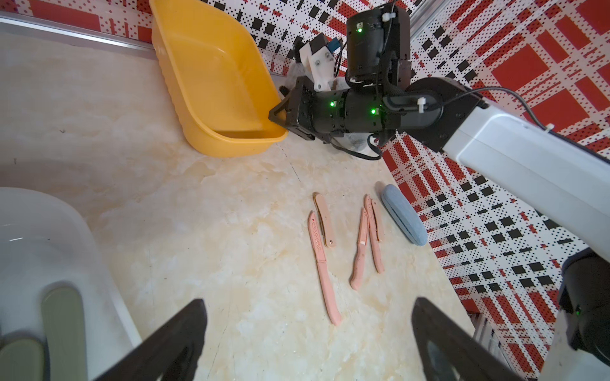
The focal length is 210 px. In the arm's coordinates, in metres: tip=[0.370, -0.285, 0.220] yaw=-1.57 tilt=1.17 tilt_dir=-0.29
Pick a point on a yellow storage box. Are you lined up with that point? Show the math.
Yellow storage box: at (224, 145)
Where the gripper would land if lowered straight down: (204, 332)
Offset right in the picture: about -0.039 m (as if seen from straight overhead; perspective puts the point's pixel right of the landing spot)
Offset up in the picture: about 0.200 m
Picture right, in the arm's axes = (cos(yaw), sin(yaw)) = (cos(-1.57), sin(-1.57)) = (0.001, -1.000)
Picture up, in the arm's axes = (-sin(yaw), cos(yaw)) = (1.000, 0.001)
Move = offset right * picture right + offset up * picture up = -0.039 * (0.001, -1.000) + 0.200 * (1.000, 0.001) = (0.200, 0.039) m
Target = tip + move = (0.370, -0.285) + (0.200, 0.039) = (0.570, -0.246) m
Distance to move = sqrt(0.200^2 + 0.039^2) = 0.204 m
Lined up (within 0.02 m)? 0.204 >= 0.02, so no
